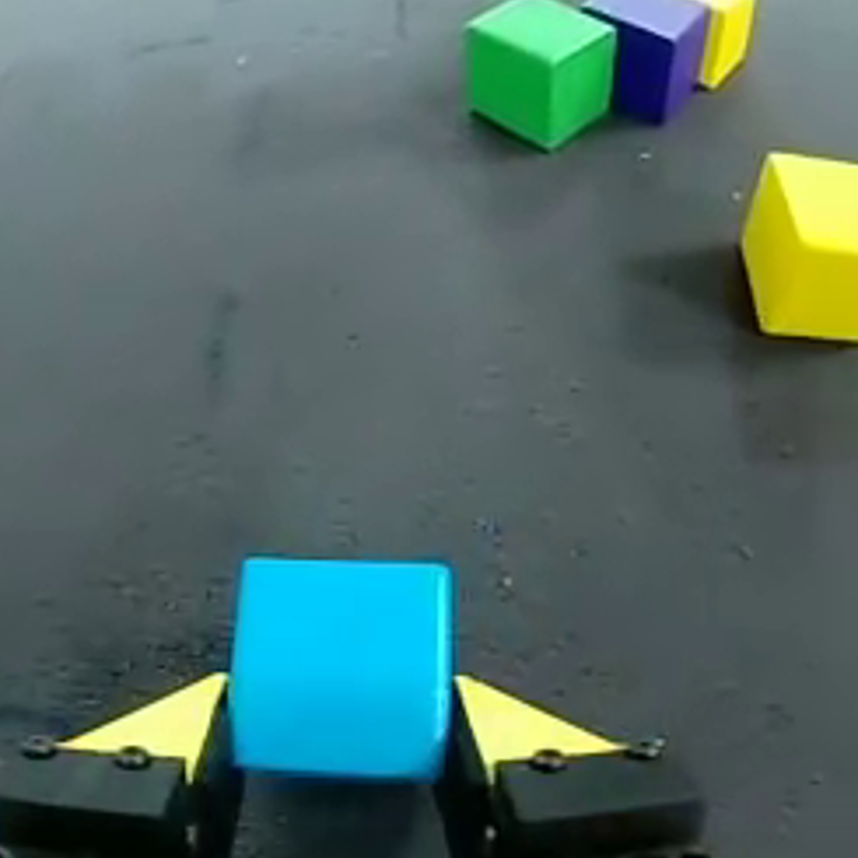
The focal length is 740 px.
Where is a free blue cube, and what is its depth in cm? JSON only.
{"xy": [341, 688], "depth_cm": 9.4}
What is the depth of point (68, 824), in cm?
6.7
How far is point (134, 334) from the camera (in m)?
0.18
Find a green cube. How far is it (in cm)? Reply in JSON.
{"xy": [541, 57], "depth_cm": 16.7}
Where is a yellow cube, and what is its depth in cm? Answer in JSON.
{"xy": [831, 253], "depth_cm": 12.5}
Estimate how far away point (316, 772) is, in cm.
9.1
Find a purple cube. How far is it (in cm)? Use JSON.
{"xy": [660, 22], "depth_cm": 17.0}
